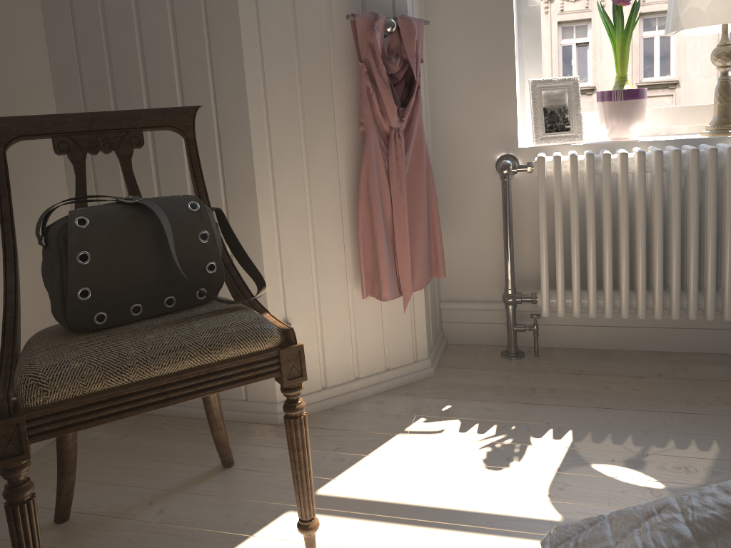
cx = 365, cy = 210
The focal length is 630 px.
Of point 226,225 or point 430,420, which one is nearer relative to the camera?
point 226,225

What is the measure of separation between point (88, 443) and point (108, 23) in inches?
45.6

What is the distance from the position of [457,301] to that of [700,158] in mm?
904

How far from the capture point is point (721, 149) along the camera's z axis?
1849 mm

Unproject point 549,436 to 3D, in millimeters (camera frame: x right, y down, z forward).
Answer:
(468, 574, 1602)

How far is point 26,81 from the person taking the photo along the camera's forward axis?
1.72 meters

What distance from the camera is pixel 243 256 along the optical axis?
1312 millimetres

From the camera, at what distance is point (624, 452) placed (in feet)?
4.94

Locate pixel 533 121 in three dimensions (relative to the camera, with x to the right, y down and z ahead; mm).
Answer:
(562, -297, 2105)

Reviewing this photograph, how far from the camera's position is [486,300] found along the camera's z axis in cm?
223

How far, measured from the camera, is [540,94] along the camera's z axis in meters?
2.11

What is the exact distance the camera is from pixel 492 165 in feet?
7.03

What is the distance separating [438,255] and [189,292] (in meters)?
0.93

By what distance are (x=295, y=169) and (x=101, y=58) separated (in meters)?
0.62

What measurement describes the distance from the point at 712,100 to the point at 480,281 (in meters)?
1.01

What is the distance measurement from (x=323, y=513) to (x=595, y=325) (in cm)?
119

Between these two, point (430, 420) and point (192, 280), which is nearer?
point (192, 280)

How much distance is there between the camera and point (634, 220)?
197 centimetres

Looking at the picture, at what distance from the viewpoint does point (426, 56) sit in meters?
2.12

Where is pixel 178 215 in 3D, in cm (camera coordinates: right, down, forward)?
(-36, 1, 122)

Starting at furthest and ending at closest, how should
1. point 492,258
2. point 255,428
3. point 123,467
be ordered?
1. point 492,258
2. point 255,428
3. point 123,467

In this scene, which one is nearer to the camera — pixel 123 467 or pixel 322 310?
pixel 123 467

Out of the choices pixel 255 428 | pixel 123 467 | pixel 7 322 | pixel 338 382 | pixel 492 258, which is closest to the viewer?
pixel 7 322
